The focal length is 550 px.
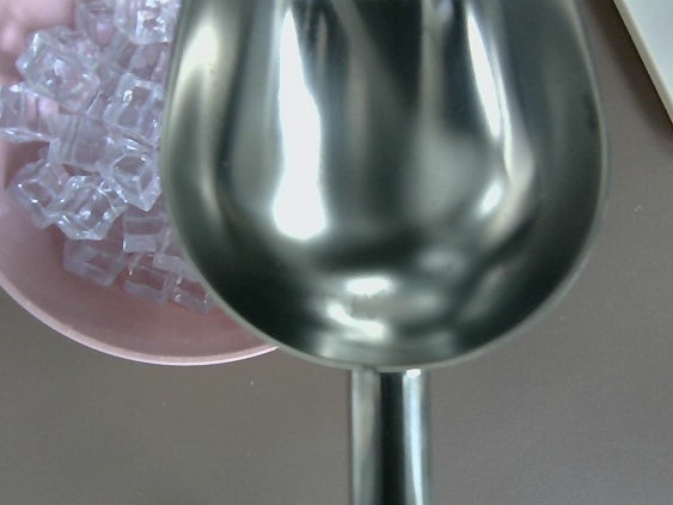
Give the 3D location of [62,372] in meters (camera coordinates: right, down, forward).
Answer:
(-0.156, 0.069, 0.315)

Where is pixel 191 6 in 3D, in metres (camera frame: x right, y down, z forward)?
(-0.042, -0.071, 0.159)

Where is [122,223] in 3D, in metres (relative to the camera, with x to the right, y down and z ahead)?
(-0.110, -0.015, 0.284)

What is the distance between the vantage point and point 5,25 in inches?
10.38

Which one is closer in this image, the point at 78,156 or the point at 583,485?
the point at 78,156

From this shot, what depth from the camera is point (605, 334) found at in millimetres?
350

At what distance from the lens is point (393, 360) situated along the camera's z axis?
0.118 m

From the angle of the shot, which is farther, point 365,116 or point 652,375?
point 652,375

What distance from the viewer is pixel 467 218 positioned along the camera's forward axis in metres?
0.161

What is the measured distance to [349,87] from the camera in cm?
16.5

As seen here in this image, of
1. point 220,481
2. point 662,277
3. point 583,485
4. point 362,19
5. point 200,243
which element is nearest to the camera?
point 200,243

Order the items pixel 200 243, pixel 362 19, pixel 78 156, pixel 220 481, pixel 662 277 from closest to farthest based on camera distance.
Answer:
pixel 200 243 → pixel 362 19 → pixel 78 156 → pixel 220 481 → pixel 662 277

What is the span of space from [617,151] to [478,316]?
0.897 ft

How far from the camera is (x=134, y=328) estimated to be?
0.265 meters

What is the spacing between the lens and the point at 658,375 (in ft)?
1.149

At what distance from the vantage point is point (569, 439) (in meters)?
0.339

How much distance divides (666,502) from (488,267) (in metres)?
0.283

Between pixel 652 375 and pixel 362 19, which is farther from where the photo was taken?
pixel 652 375

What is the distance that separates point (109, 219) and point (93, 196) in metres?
0.014

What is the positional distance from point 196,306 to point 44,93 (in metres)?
0.128

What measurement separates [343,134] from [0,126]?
195 mm

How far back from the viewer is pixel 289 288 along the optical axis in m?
0.153

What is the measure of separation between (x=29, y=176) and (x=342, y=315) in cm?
20.8
